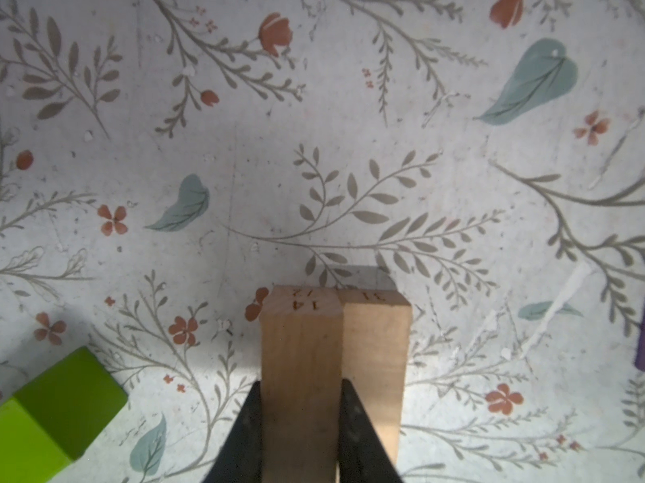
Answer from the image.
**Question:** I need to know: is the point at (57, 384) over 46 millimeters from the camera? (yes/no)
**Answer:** Yes

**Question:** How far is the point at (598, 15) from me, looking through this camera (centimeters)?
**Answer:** The point at (598, 15) sits about 9.8 centimeters away.

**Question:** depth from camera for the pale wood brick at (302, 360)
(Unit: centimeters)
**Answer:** Its depth is about 8.1 centimeters.

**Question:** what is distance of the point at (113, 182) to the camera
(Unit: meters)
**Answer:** It's 0.098 meters away.

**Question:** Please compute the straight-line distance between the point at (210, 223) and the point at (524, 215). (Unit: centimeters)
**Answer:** Approximately 11.8 centimeters.

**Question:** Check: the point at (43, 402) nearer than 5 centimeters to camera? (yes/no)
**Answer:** No

